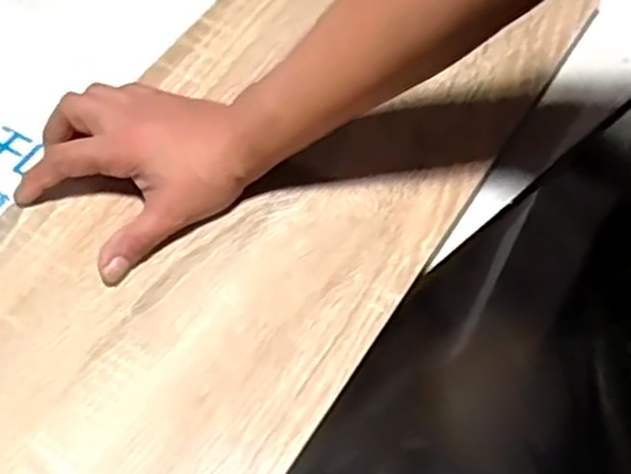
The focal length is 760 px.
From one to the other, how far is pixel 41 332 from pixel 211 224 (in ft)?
0.38

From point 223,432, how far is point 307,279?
0.332 feet

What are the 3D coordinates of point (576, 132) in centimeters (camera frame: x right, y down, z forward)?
(16.6, -6.6, 52.0)

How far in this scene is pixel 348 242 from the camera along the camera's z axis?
1.480ft

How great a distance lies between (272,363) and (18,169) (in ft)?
0.73

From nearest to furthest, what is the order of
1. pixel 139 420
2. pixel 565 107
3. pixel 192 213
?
pixel 139 420 < pixel 192 213 < pixel 565 107

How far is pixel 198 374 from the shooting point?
0.40 metres

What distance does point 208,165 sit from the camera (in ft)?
1.44

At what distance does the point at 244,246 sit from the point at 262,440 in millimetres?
118

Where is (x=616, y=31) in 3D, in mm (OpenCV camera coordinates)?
(203, -138, 559)

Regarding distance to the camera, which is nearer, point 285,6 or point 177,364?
point 177,364

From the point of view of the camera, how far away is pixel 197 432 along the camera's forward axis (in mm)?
384

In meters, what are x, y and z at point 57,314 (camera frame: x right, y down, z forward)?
(-0.147, 0.044, 0.418)

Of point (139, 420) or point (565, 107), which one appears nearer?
point (139, 420)

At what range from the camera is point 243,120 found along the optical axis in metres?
0.44

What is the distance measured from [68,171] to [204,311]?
119 mm

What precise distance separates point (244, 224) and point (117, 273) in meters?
0.08

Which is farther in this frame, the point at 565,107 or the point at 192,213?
the point at 565,107

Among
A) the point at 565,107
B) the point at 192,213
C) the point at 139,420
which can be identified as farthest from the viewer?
the point at 565,107

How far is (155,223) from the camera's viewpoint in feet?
1.42

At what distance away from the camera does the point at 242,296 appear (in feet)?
1.40

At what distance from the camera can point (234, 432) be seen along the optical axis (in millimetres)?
384

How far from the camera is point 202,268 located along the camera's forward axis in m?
0.44
